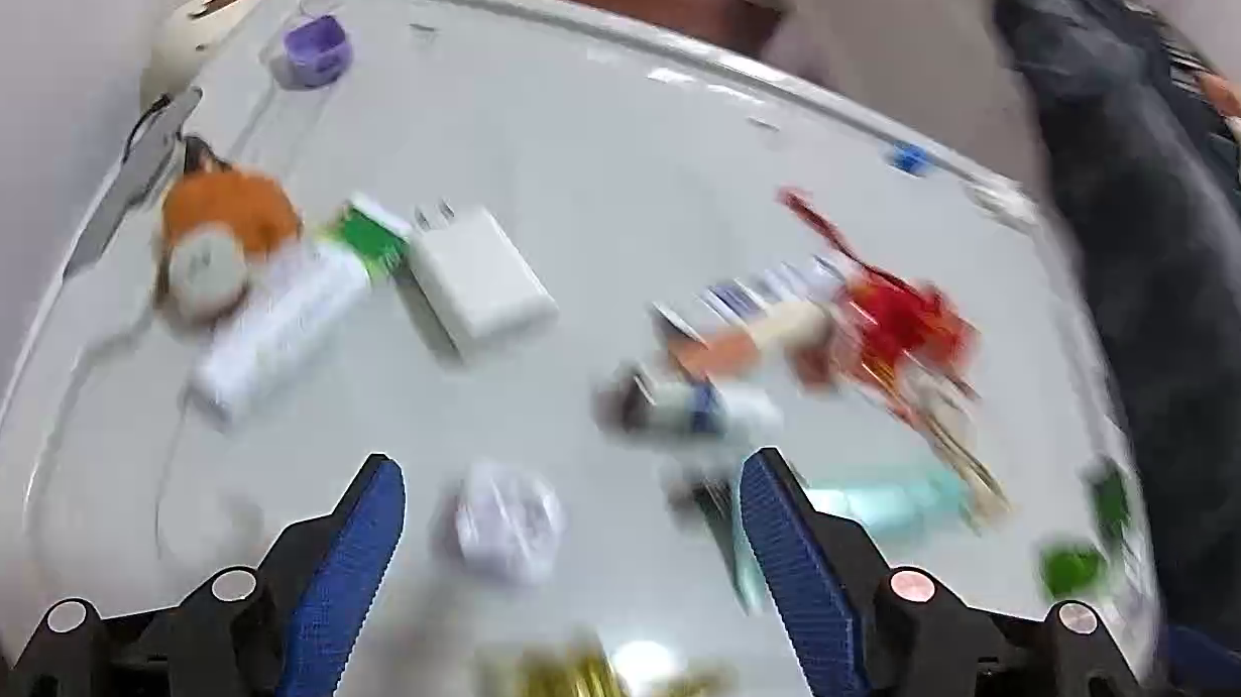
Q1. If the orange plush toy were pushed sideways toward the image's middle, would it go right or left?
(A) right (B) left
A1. A

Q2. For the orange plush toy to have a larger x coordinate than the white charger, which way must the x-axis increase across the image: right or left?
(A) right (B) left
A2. B

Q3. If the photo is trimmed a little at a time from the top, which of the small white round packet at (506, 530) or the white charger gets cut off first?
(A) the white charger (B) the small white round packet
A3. A

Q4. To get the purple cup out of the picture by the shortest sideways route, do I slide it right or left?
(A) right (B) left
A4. B

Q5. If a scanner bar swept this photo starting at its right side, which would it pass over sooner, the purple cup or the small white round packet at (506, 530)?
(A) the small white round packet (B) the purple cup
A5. A

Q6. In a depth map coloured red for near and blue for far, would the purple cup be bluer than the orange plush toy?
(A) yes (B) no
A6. A

